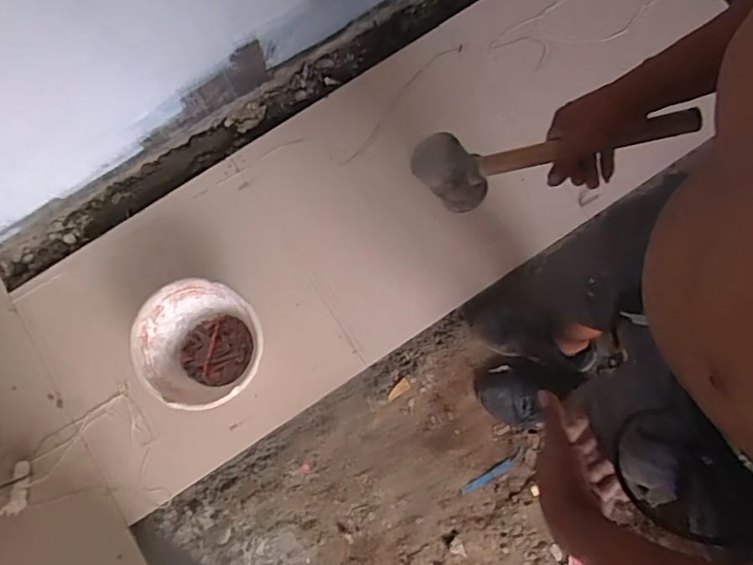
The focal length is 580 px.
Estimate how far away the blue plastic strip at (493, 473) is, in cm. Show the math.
Edges: (463, 493), (525, 450)
Physical span ~ 16.2 cm
Span in the image = sqrt((525 - 463)**2 + (493 - 450)**2) = 75 px
Distance = focal length * physical span / span in the image = 580 * 16.2 / 75 = 125.3 cm
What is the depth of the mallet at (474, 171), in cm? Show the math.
Edges: (411, 155), (702, 125)
Physical span ~ 34.5 cm
Span in the image = sqrt((702 - 411)**2 + (155 - 125)**2) = 293 px
Distance = focal length * physical span / span in the image = 580 * 34.5 / 293 = 68.3 cm
